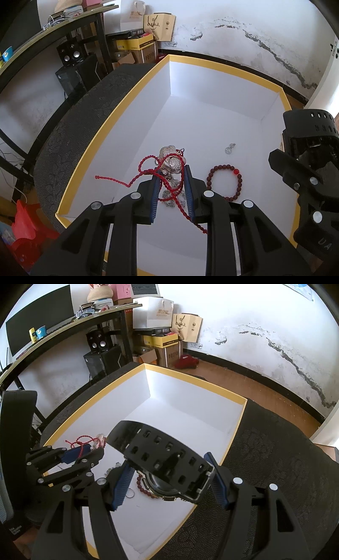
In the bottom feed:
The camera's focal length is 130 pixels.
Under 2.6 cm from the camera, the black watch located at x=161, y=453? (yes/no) no
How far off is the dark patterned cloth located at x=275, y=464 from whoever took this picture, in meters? 0.216
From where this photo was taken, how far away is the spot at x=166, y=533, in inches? 6.2
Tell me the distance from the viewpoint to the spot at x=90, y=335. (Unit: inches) 28.4
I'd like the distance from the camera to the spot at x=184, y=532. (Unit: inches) 6.3
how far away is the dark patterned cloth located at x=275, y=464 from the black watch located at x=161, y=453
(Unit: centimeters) 30.2
